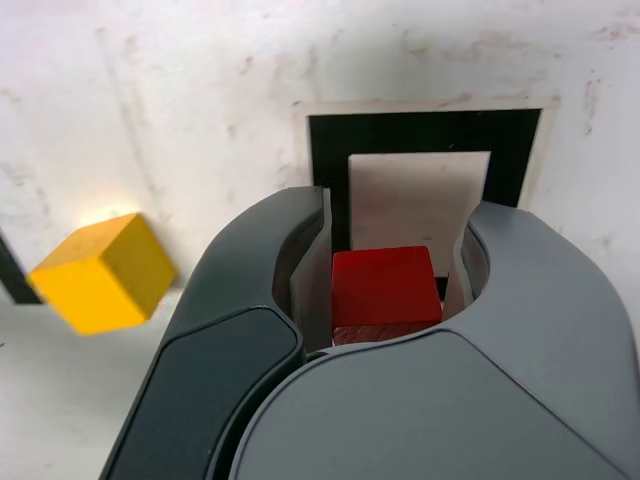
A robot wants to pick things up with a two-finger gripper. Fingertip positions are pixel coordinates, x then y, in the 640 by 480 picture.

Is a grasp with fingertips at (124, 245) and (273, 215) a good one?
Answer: No

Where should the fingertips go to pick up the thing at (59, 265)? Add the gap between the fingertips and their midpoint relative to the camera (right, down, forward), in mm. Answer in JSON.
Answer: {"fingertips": [[36, 259], [193, 241]], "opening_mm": 88, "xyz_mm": [-104, 5, 198]}

